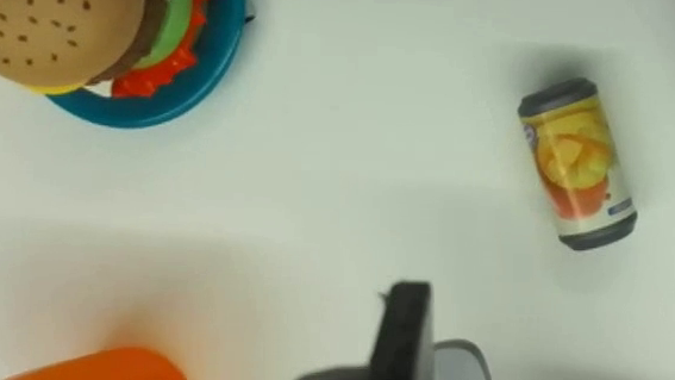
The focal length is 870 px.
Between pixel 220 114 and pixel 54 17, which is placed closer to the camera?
pixel 54 17

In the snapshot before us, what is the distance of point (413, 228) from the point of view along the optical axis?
32.1cm

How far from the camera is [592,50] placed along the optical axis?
0.29 m

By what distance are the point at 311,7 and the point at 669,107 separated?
131 mm

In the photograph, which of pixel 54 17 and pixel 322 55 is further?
pixel 322 55

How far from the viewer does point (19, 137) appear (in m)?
0.37

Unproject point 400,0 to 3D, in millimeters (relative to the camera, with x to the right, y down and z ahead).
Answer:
(22, -66, 307)

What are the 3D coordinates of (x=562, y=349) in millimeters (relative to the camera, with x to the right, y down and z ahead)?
(82, 59, 311)

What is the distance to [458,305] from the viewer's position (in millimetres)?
320

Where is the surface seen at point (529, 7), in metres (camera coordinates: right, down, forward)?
(0.065, -0.063, 0.293)

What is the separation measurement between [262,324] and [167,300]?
0.04m

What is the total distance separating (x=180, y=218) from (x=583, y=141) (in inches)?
6.33

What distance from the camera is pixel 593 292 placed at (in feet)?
0.99

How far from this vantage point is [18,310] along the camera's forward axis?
0.38 metres

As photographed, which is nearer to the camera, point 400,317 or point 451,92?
point 400,317

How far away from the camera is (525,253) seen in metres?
0.31

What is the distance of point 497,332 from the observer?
318 millimetres

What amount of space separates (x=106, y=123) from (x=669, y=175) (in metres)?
0.20

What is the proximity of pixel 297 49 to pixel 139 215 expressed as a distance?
91 mm

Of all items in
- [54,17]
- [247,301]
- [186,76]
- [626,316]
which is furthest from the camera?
[247,301]

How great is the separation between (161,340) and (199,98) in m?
0.10

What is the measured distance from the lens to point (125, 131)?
35.1 cm

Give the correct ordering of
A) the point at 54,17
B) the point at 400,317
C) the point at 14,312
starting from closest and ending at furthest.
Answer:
the point at 400,317
the point at 54,17
the point at 14,312
